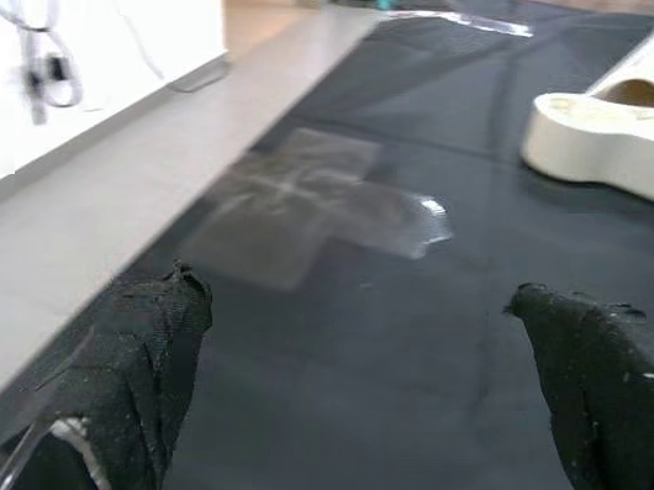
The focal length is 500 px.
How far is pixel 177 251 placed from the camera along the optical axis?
9.37 inches

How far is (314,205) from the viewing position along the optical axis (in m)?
0.28

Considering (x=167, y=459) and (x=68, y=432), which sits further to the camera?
(x=167, y=459)

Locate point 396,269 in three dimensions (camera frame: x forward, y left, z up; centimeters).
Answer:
(24.0, -3.3, -1.2)

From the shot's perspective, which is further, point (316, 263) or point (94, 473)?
point (316, 263)

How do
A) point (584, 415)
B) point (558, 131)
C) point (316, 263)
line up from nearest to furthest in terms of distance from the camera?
point (584, 415) < point (316, 263) < point (558, 131)

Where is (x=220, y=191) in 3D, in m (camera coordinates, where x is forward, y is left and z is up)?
(0.281, 0.058, 0.029)

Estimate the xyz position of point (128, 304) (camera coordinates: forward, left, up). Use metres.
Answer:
(0.080, 0.030, -0.009)

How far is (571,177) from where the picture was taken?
0.31 meters

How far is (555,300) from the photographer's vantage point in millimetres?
89

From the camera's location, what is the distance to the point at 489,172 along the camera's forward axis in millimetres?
319

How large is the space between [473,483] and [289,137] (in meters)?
0.24

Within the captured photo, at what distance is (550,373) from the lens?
9.0 cm

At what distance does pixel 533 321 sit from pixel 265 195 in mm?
200

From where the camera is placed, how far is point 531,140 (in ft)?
1.08

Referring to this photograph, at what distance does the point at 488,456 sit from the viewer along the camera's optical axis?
0.554 feet

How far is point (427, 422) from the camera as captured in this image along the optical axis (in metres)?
0.18

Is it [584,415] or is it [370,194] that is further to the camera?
[370,194]

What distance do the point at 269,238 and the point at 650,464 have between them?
0.652ft

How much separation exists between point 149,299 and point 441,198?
233 millimetres

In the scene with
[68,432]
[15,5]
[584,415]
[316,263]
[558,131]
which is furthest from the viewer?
[15,5]

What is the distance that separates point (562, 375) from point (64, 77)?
5.207 feet

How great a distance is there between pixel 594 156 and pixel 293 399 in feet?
0.80
